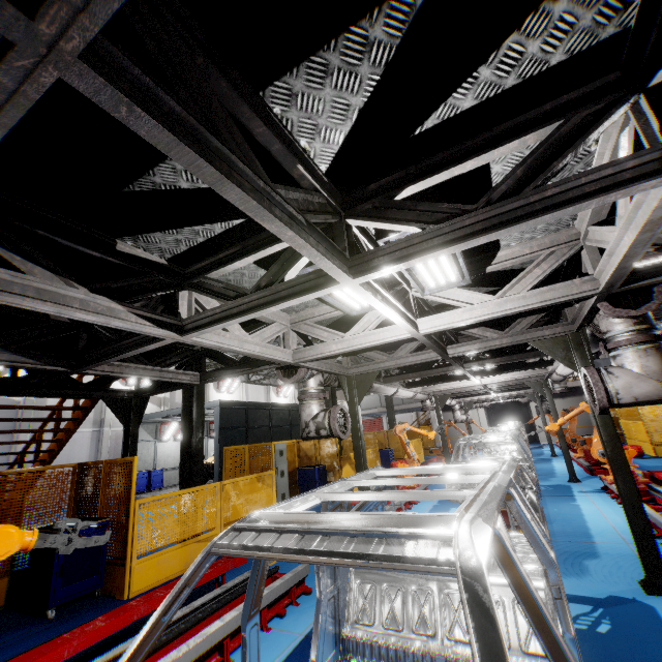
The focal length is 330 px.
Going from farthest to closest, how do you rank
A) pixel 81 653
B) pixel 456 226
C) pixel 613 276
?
1. pixel 81 653
2. pixel 613 276
3. pixel 456 226

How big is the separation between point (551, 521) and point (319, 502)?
7.39 m

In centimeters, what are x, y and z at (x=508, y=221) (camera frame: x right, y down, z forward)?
(115, -71, 215)

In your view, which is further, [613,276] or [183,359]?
[183,359]

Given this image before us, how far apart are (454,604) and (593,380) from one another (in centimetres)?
298

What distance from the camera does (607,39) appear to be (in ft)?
6.07

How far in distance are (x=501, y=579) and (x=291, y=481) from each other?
37.6 ft

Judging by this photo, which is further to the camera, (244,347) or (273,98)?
(244,347)

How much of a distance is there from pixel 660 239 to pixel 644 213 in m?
1.67

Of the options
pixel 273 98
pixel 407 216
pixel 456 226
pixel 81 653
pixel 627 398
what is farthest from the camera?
pixel 81 653

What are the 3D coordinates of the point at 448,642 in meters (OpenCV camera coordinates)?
(0.90, 2.39, 2.54)

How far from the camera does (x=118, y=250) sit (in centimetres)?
312

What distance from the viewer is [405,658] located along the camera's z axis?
2.58 metres

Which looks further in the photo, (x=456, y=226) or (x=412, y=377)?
(x=412, y=377)

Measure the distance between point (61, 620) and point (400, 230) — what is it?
7408mm

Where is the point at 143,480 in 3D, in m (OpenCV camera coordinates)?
(-10.77, 8.57, 18.98)

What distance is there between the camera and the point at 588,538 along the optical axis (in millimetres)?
6074

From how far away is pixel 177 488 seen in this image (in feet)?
64.3

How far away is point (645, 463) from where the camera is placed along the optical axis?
1288 cm

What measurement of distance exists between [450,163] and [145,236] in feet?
8.93

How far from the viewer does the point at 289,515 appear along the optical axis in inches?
75.2

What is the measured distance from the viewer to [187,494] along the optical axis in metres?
6.94

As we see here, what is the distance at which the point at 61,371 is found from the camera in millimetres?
4297
